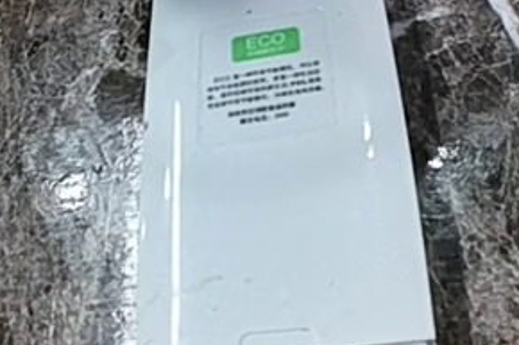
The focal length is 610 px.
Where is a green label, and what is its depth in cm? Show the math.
Position in the image: (283, 42)
Edges: (233, 50), (299, 39)
Size in the image = sqrt((299 - 233)**2 + (50 - 39)**2) = 67 px
Actual size ~ 1.4 cm
Depth = focal length * actual size / size in the image = 610 * 1.4 / 67 = 12.7 cm
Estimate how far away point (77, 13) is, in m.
0.170
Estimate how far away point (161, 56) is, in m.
0.134
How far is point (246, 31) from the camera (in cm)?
13.2
